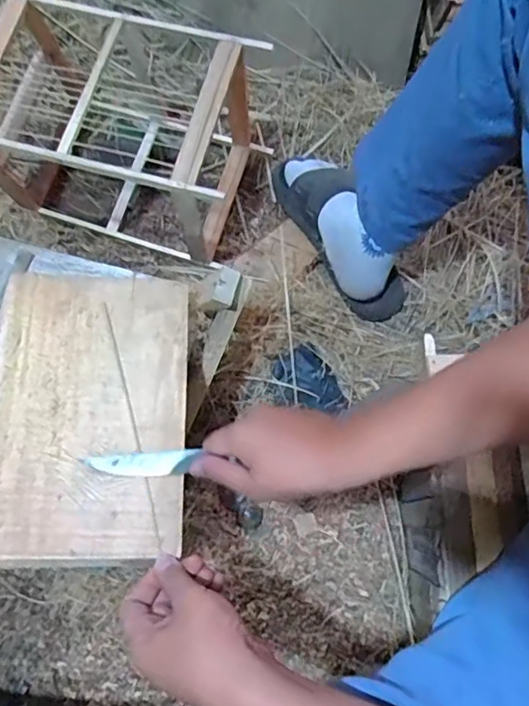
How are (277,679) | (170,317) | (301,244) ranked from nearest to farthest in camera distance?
(277,679), (170,317), (301,244)

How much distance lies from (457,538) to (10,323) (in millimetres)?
464

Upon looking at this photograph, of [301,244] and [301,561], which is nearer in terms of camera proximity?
[301,561]

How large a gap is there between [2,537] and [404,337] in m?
0.563

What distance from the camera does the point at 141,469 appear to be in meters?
0.498

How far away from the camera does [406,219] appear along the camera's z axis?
2.165ft

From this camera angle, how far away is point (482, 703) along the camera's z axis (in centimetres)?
35.3

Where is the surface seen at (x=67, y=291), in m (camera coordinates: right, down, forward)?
(-0.204, -0.064, 0.572)

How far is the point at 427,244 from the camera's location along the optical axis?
0.848m

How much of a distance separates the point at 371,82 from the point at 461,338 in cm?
41.9

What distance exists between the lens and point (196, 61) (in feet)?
2.988

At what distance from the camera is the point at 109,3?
859mm

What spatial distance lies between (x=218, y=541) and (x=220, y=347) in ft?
0.794

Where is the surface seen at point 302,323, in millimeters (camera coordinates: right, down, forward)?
(52, -41, 766)

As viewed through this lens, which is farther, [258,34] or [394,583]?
[258,34]

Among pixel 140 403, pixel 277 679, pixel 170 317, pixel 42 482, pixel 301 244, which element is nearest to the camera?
pixel 277 679

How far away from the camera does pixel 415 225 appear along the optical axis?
66.0 centimetres

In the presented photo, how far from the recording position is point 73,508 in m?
0.475

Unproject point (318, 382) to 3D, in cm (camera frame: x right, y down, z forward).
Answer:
(6.8, 3.7, 71.7)

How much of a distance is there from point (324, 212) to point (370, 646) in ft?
1.798

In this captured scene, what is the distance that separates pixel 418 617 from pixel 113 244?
639 millimetres

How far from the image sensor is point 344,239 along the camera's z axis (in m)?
0.762

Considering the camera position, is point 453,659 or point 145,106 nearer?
point 453,659
